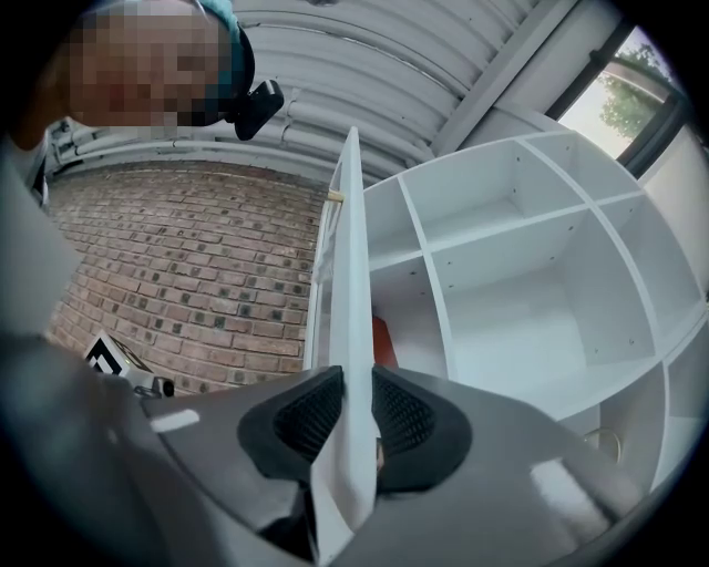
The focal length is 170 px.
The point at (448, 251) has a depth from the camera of 30.3 cm.
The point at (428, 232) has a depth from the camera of 61.3 cm.
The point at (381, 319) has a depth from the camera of 52.7 cm.
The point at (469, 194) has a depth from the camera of 48.1 cm.
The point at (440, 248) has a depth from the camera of 30.1 cm.
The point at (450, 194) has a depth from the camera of 49.5 cm.
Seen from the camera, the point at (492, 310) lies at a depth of 39.0 cm.
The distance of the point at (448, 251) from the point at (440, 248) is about 2.0 cm.
